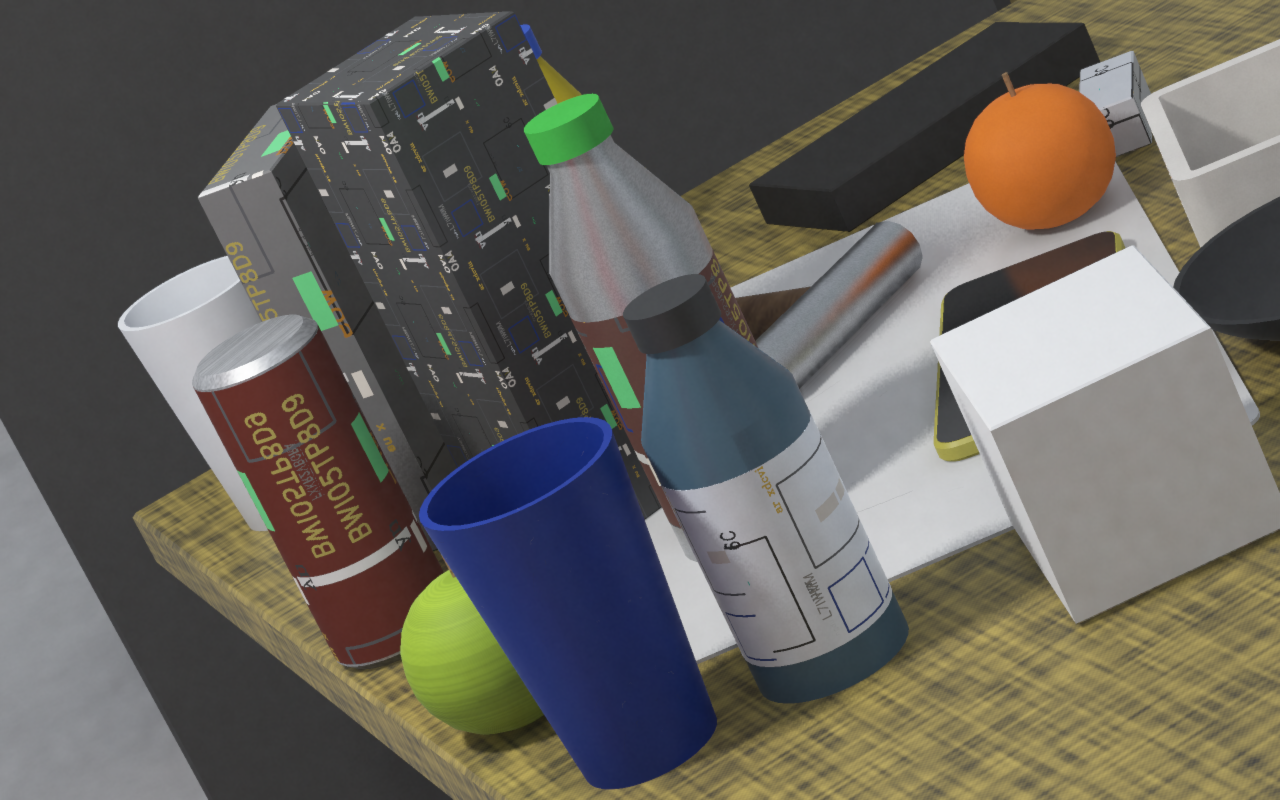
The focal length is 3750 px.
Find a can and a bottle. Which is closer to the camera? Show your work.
Can: pixel (319, 484), depth ~ 142.2 cm
Bottle: pixel (760, 501), depth ~ 123.6 cm
Comparison: 123.6 < 142.2
Closer to the camera: bottle
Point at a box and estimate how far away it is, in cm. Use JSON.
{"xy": [455, 225], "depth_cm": 141.4}
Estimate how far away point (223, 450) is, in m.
1.63
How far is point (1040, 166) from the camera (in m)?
1.53
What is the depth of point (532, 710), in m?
1.33
